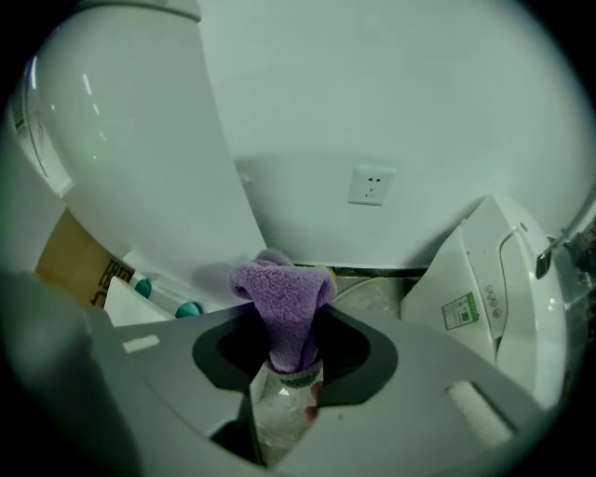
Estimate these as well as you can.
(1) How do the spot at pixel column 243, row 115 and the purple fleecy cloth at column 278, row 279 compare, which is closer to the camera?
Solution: the purple fleecy cloth at column 278, row 279
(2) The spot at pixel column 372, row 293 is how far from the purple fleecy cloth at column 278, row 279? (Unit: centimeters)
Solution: roughly 63.0cm
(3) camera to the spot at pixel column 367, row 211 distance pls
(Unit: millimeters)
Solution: roughly 320mm
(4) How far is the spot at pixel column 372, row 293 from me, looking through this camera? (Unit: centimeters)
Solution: roughly 54.8cm
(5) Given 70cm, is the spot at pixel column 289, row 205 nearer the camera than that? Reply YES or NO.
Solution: YES
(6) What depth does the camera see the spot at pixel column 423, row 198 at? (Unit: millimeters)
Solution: roughly 261mm
